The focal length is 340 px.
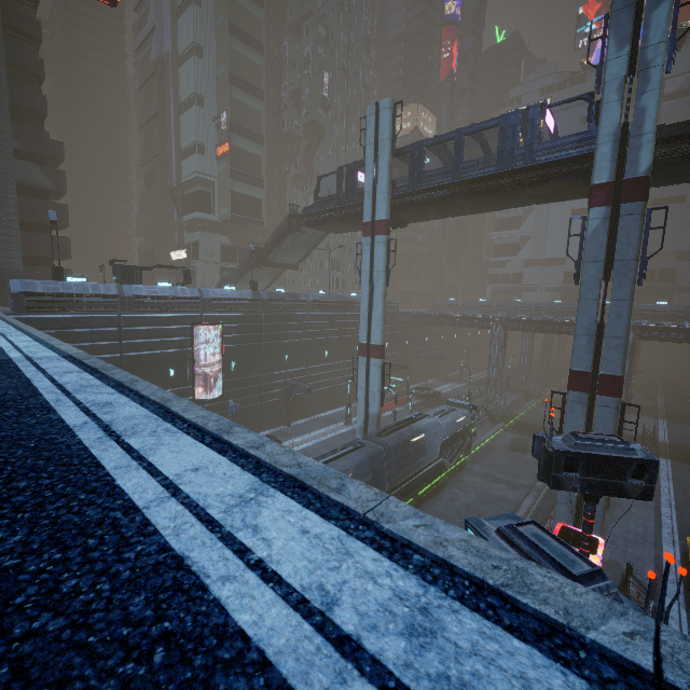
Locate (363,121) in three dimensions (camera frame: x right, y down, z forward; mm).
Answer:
(3372, -39980, 61656)

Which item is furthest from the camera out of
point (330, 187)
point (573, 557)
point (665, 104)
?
point (665, 104)

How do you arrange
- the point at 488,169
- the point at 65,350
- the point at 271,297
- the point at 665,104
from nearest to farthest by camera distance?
the point at 65,350 → the point at 488,169 → the point at 271,297 → the point at 665,104

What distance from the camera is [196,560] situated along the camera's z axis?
162 centimetres

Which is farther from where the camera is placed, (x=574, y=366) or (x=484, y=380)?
(x=484, y=380)

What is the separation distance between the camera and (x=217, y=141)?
1887 inches

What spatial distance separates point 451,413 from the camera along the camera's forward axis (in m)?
28.6

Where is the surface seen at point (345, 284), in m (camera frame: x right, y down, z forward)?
(0.10, -11.37, 64.38)

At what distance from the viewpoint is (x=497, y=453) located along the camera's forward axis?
34000mm

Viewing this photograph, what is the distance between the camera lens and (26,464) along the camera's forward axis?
2477 mm

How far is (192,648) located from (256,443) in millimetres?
1715

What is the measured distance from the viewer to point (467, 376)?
64.5 metres

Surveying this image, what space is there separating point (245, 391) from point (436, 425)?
17738mm

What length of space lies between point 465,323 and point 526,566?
49.5m

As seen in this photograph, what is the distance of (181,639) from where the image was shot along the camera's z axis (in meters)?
1.24

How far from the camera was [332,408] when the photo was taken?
42.7 m

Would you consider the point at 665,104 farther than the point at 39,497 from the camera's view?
Yes

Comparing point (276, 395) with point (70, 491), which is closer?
point (70, 491)

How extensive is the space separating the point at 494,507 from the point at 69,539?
2829 cm

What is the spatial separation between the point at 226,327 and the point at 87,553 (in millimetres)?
30619

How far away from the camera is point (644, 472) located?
31.2 feet

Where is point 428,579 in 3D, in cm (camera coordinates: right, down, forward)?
(38, 108, 158)

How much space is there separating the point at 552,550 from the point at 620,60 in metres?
21.0
